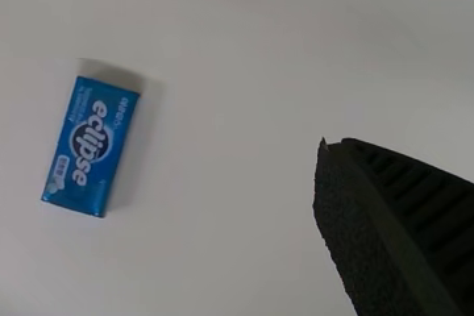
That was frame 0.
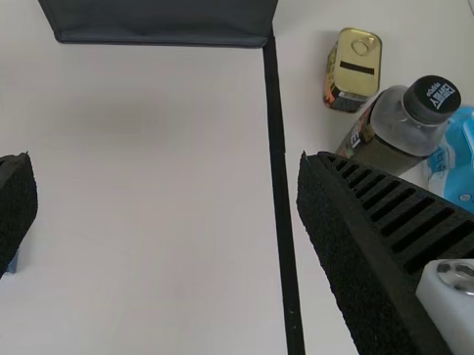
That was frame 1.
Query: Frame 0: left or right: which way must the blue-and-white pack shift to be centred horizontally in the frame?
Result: right
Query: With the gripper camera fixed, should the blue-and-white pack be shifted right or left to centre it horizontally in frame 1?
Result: left
